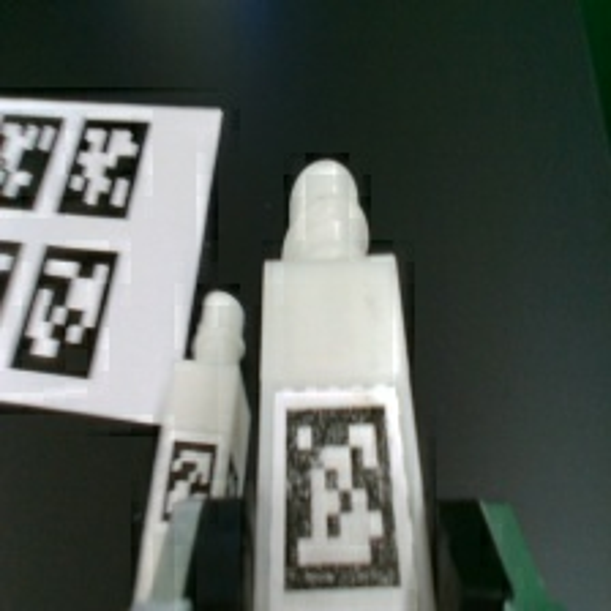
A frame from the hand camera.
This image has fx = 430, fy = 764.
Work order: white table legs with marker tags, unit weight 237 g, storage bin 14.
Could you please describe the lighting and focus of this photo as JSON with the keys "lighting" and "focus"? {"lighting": "dim", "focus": "slightly soft"}
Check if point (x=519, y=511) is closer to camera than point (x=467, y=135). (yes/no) Yes
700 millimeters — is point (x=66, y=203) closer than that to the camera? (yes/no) Yes
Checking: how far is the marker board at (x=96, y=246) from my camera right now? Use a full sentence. The marker board at (x=96, y=246) lies at roughly 264 millimeters from the camera.
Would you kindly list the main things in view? Two white tagged parts, a marker sheet, gripper fingers, dark surface
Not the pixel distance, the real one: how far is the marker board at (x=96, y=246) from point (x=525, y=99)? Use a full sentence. Point (x=525, y=99) lies at a distance from the marker board at (x=96, y=246) of about 283 millimeters.
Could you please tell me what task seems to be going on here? A gripper seems to be holding or picking up a white part that has a printed marker on it.
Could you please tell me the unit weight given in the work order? The unit weight given is 237 g.
